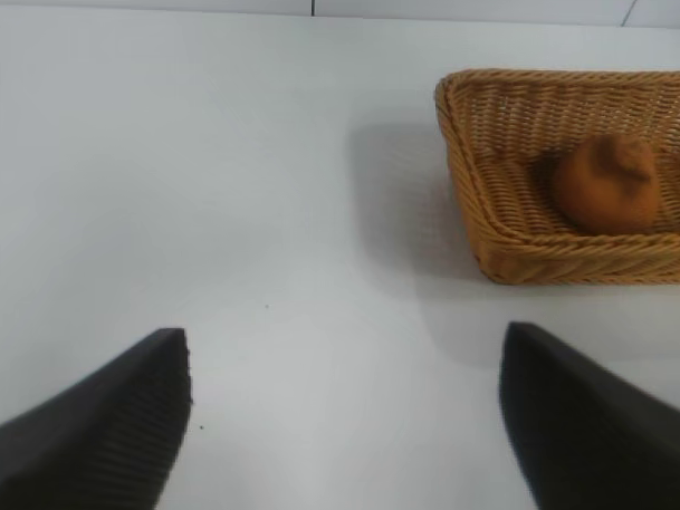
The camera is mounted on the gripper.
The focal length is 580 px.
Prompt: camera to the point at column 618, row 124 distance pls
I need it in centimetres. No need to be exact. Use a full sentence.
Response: Measured from the camera, the point at column 618, row 124 is 51cm away.

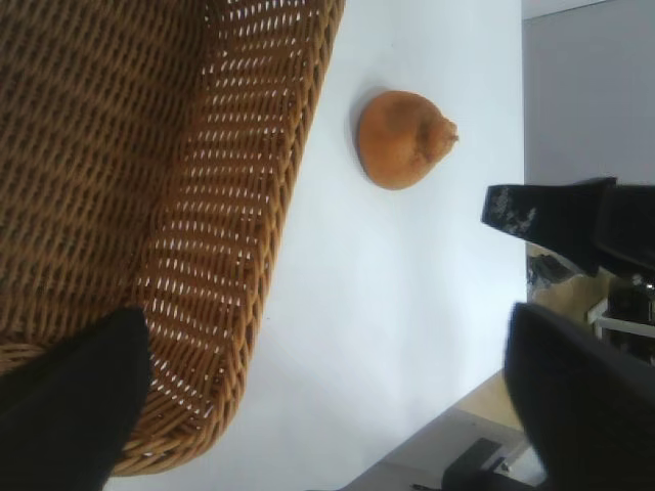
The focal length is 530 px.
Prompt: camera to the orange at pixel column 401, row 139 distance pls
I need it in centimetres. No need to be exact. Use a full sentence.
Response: Measured from the camera, the orange at pixel column 401, row 139 is 44cm away.

